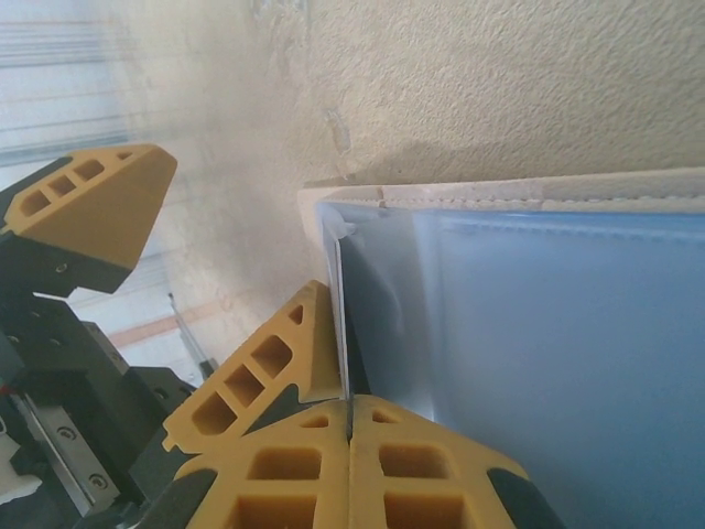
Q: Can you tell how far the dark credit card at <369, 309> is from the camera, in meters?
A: 0.132
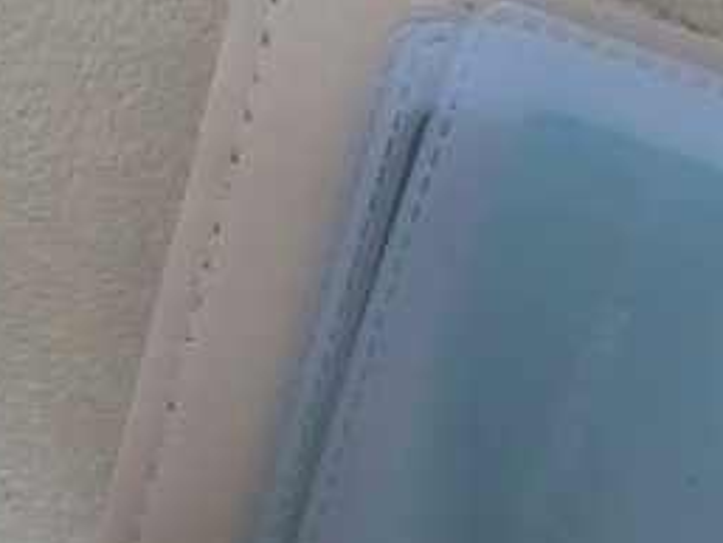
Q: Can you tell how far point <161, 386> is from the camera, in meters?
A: 0.097
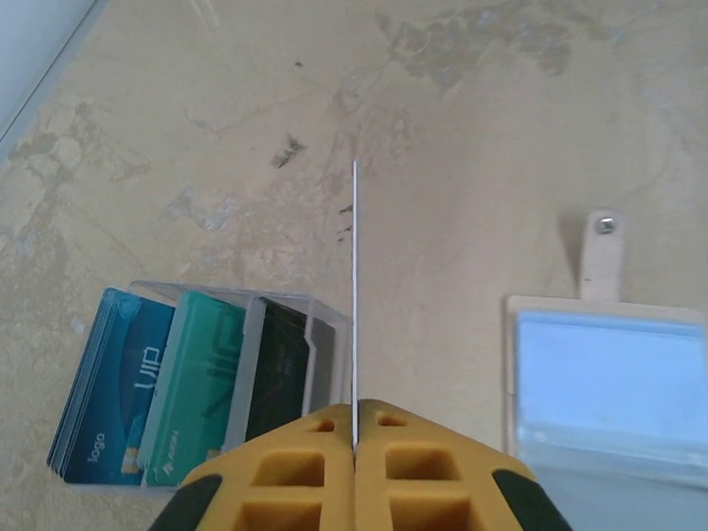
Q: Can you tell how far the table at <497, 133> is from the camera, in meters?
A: 0.319
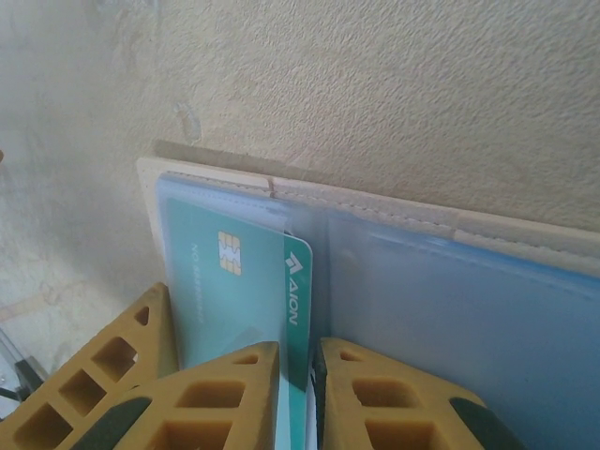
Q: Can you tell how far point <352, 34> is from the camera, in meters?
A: 0.071
